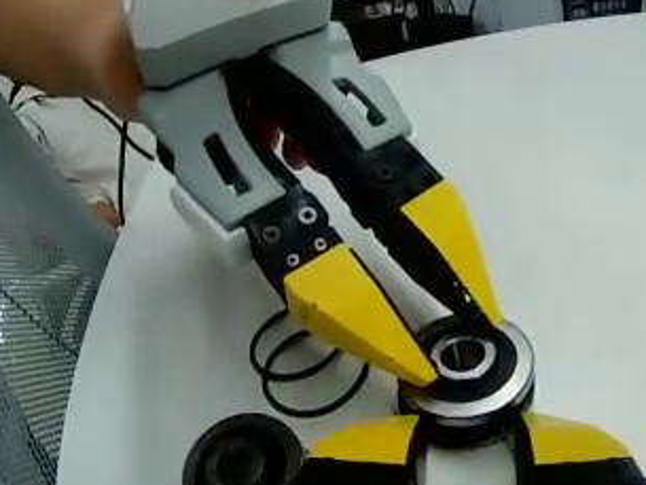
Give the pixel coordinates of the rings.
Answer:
[303,361]

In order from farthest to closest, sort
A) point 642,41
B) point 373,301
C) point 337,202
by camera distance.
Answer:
1. point 642,41
2. point 337,202
3. point 373,301

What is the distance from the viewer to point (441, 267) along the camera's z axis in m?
0.13

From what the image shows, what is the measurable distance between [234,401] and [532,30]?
663 mm

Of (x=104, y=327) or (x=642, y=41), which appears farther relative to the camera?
(x=642, y=41)

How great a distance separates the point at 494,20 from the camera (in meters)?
2.03

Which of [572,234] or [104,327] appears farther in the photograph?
[104,327]

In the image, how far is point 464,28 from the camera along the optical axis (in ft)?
6.99

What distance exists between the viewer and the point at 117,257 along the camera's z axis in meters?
0.30

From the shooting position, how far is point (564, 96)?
0.32m

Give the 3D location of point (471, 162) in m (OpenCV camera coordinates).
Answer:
(0.092, -0.051, 0.267)

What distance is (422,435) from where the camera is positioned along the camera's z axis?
11.2cm

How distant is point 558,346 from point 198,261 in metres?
0.20

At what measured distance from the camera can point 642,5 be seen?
1.50 meters

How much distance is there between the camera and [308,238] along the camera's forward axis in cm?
12.7

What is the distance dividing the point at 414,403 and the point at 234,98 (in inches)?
4.53

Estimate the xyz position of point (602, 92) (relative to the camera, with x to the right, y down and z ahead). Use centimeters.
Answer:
(23.5, -13.1, 31.5)

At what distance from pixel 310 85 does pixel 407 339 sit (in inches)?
3.60
